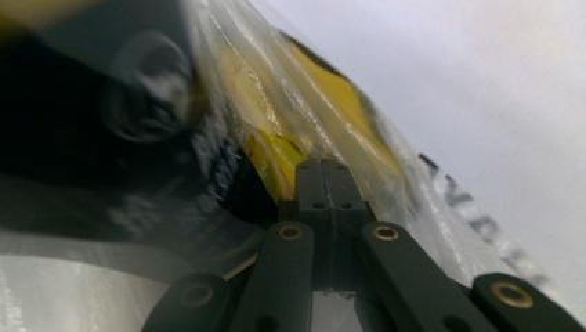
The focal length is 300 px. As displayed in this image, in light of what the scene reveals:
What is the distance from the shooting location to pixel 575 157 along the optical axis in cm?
12.2

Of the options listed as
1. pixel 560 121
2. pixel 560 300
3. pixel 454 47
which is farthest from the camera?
pixel 454 47

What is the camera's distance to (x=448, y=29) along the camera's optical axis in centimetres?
16.3

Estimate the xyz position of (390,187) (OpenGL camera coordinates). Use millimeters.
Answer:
(36, -8, -112)

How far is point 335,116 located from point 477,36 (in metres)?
0.097

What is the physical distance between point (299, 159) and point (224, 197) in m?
0.032

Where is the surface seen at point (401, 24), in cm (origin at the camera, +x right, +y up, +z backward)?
(6.2, 8.1, -17.0)

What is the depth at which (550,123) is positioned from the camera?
130 mm

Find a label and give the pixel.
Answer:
[104, 139]

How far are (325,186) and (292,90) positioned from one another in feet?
0.197

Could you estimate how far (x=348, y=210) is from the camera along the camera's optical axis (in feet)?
0.263

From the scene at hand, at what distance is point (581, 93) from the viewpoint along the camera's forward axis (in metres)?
0.134

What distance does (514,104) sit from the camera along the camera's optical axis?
13.7 centimetres

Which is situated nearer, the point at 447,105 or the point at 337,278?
the point at 337,278

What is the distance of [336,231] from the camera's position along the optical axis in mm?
80

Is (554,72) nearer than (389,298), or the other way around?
(389,298)

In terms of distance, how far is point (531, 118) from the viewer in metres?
0.132

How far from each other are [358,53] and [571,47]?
101 millimetres
